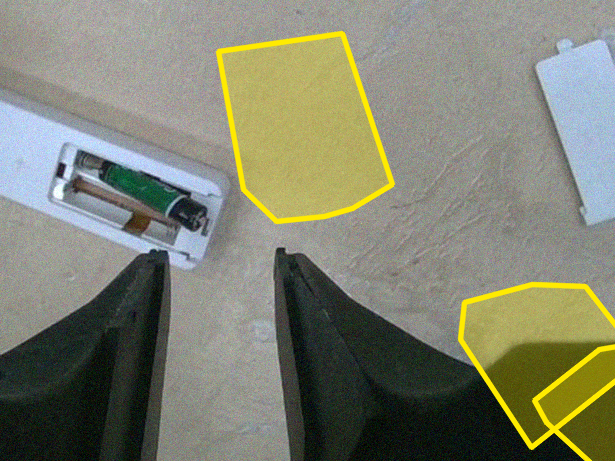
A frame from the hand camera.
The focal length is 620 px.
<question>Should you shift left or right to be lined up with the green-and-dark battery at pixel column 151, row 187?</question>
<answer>Left.</answer>
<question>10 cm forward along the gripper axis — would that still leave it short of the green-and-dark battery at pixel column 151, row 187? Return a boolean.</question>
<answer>False</answer>
